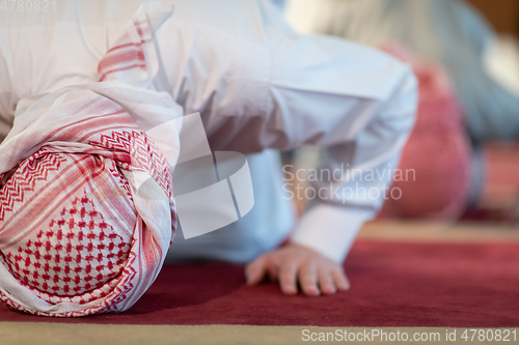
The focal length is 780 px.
**I want to know how far the shirt cuff at (330, 230) is from the camera. Use millimeters. No need to be exact. Leave out the unit.**
950

